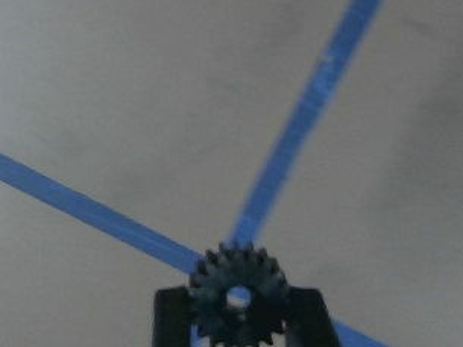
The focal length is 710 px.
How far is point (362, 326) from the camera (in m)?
0.269
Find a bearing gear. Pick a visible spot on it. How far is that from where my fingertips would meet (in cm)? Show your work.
Where the fingertips would meet: pixel (237, 334), depth ≈ 16.0 cm
Bearing gear: pixel (237, 323), depth ≈ 14.0 cm
Forward = object depth − fingertip depth = 14.0 − 16.0 = -2.0 cm
Right of the fingertips ≈ -0.1 cm
Down from the fingertips ≈ -0.9 cm
Straight-line distance = √(forward² + right² + down²) = √((-2.0)² + (-0.1)² + (-0.9)²) = 2.2 cm
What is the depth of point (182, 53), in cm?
25.6
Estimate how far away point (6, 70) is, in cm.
26.5
